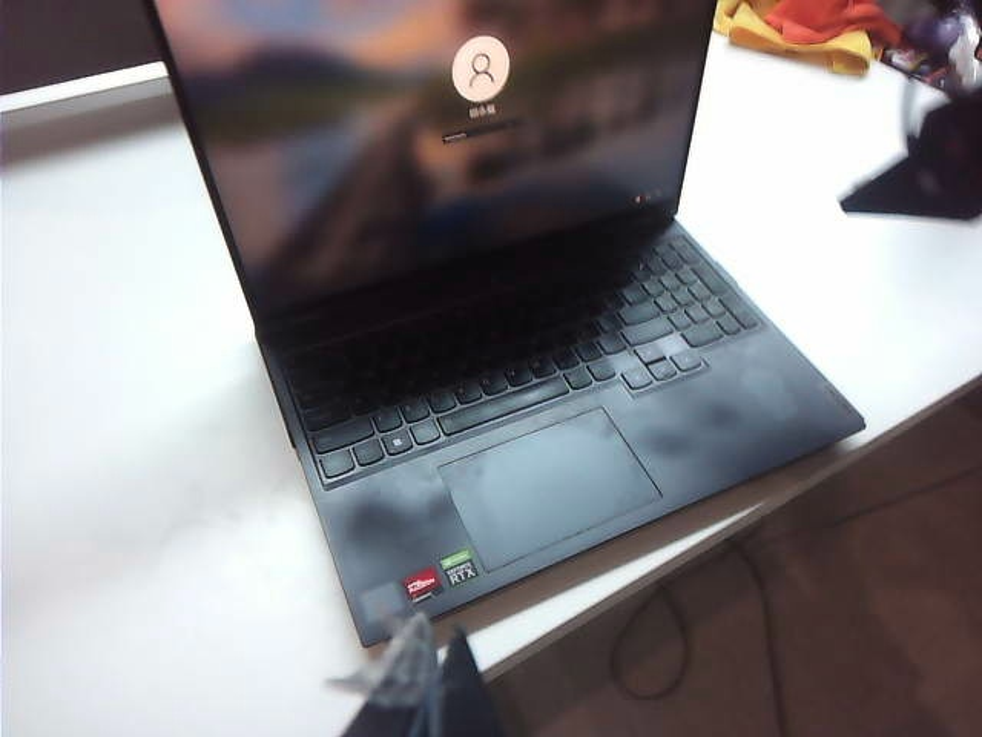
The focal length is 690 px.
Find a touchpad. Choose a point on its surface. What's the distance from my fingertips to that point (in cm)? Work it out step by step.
Where the fingertips would meet: pixel (436, 649), depth ~ 9.5 cm
Touchpad: pixel (547, 484), depth ~ 43.4 cm
Forward = object depth - fingertip depth = 43.4 - 9.5 = 33.9 cm
Right of the fingertips ~ 3.6 cm
Down from the fingertips ~ 3.3 cm
Straight-line distance = sqrt(forward**2 + right**2 + down**2) = sqrt(33.9**2 + 3.6**2 + 3.3**2) = 34.2 cm
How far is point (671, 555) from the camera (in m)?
0.427
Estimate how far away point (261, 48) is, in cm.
37.6
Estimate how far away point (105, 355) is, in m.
0.512
